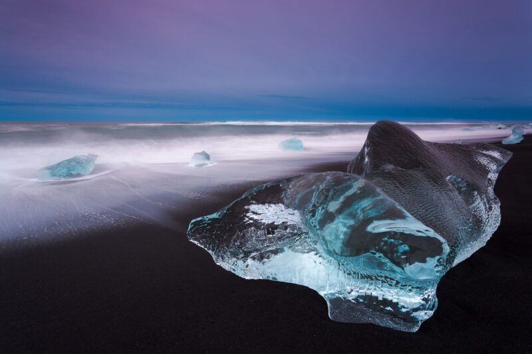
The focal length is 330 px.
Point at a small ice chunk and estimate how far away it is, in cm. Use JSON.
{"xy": [68, 168], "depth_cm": 363.5}
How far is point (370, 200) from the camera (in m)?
1.227
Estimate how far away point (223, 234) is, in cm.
154.3
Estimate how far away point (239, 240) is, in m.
1.504
